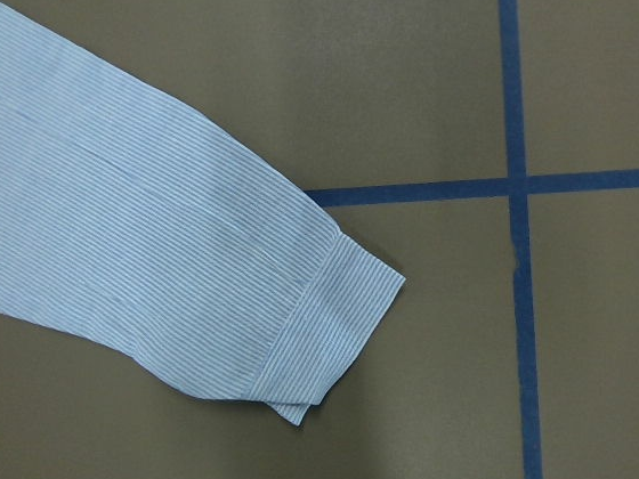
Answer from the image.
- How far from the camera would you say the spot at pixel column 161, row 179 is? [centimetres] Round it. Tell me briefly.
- About 30 centimeters.
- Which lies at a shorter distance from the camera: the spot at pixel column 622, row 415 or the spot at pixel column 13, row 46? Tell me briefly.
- The spot at pixel column 622, row 415 is closer.
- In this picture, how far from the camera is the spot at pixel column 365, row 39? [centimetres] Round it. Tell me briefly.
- Maybe 29 centimeters.
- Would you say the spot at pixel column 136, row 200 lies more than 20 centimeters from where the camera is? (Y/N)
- Y
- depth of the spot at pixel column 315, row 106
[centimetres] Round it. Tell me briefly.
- Roughly 29 centimeters from the viewpoint.
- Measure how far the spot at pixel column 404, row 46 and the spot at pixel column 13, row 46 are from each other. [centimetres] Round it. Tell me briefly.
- ~22 centimeters
